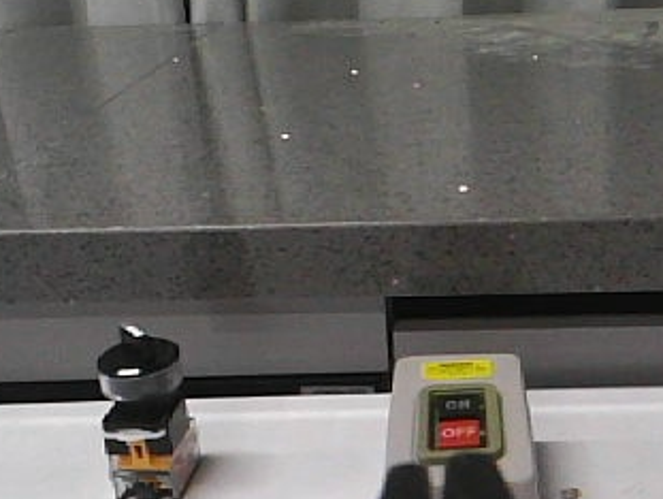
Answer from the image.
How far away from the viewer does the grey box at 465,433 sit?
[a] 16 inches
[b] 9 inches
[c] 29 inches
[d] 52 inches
a
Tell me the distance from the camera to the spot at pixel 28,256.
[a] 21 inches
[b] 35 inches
a
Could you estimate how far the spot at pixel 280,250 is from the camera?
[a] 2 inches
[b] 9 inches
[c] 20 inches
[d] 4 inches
c
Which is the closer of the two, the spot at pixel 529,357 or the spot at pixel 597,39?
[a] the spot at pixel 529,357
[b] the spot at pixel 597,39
a
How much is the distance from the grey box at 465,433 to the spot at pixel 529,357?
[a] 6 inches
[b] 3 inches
a
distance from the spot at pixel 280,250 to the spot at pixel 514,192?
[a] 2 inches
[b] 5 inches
b
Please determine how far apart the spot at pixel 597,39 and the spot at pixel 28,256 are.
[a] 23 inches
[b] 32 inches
a
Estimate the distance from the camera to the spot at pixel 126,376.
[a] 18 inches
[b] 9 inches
a
